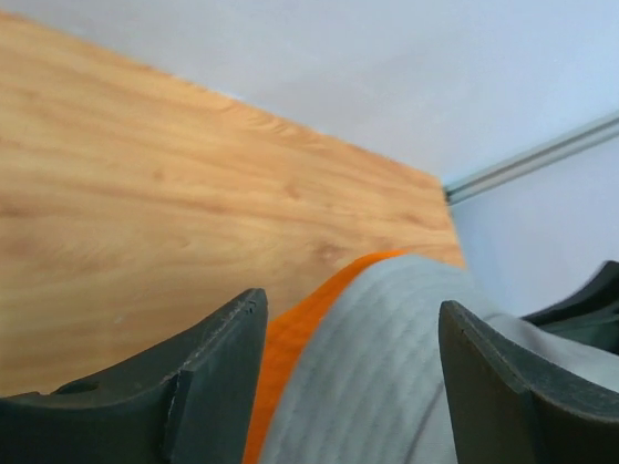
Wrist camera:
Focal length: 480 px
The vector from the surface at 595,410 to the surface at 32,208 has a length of 30.3 centimeters.
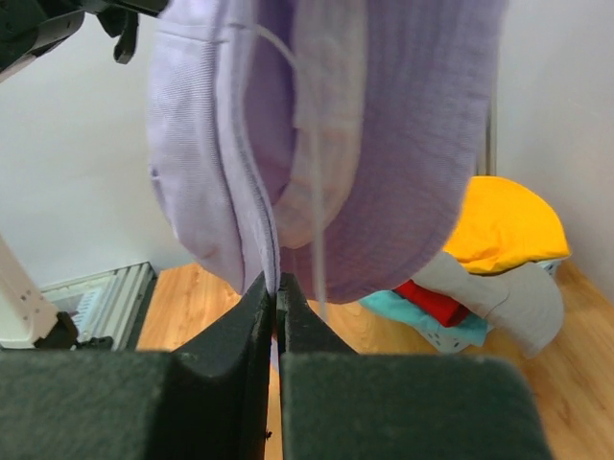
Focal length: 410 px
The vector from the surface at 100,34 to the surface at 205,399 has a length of 74.4 centimeters.
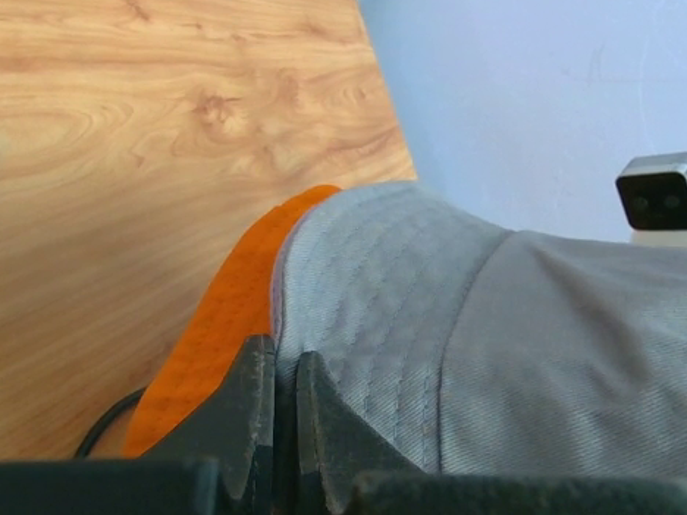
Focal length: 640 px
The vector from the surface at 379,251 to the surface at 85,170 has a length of 17.1 centimeters.
